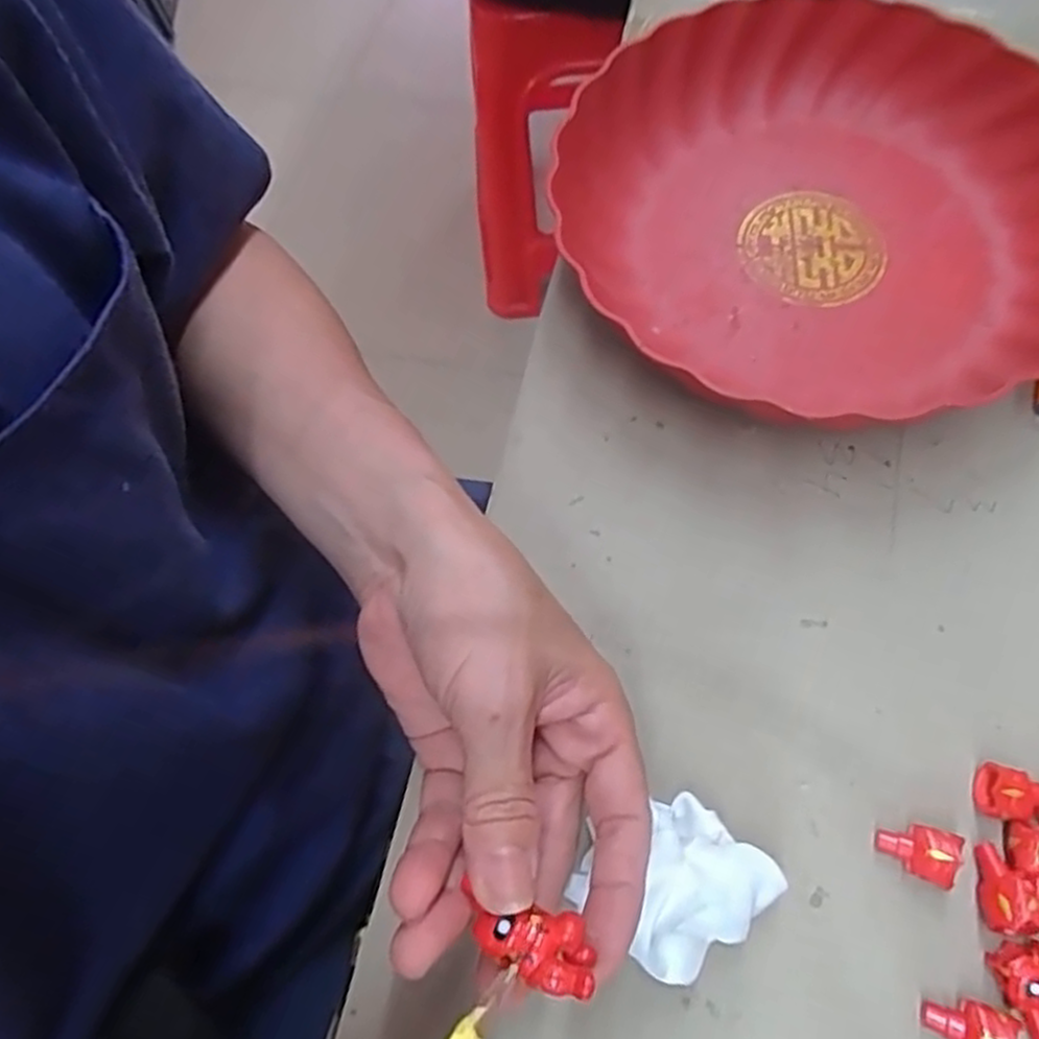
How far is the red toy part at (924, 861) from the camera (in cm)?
24.8
